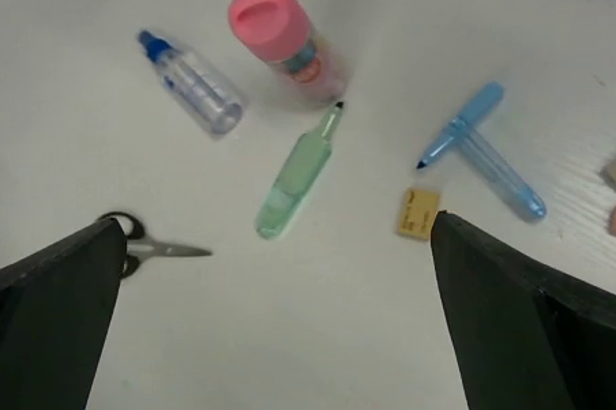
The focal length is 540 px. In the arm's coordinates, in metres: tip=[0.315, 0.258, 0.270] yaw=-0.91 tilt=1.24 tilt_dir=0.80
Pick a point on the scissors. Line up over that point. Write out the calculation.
Scissors: pixel (143, 247)
Where the gripper would land: (421, 296)
Error right in the picture ≈ -0.220 m
Error up in the picture ≈ 0.048 m
Picture right, in the arm's axes = (cos(yaw), sin(yaw)) = (cos(-0.91), sin(-0.91)) = (0.614, -0.790)
Picture up, in the arm's axes = (-sin(yaw), cos(yaw)) = (0.790, 0.614)
Move = error right · picture right + error up · picture up = -0.220 · (0.614, -0.790) + 0.048 · (0.790, 0.614) = (-0.097, 0.203) m
New position = tip + move = (0.315, 0.258) + (-0.097, 0.203) = (0.218, 0.461) m
Length of the move = √((-0.097)² + 0.203²) = 0.225 m
Lined up before the move (within 0.02 m)? 0.225 ≥ 0.02, so no
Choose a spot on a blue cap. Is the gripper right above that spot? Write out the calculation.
Blue cap: pixel (151, 45)
Where the gripper would land: (421, 296)
Error right in the picture ≈ -0.208 m
Error up in the picture ≈ 0.219 m
Picture right, in the arm's axes = (cos(yaw), sin(yaw)) = (cos(-0.91), sin(-0.91)) = (0.614, -0.790)
Picture up, in the arm's axes = (-sin(yaw), cos(yaw)) = (0.790, 0.614)
Move = error right · picture right + error up · picture up = -0.208 · (0.614, -0.790) + 0.219 · (0.790, 0.614) = (0.045, 0.299) m
New position = tip + move = (0.315, 0.258) + (0.045, 0.299) = (0.360, 0.557) m
Length of the move = √(0.045² + 0.299²) = 0.302 m
Lined up (within 0.02 m)? 0.302 ≥ 0.02, so no
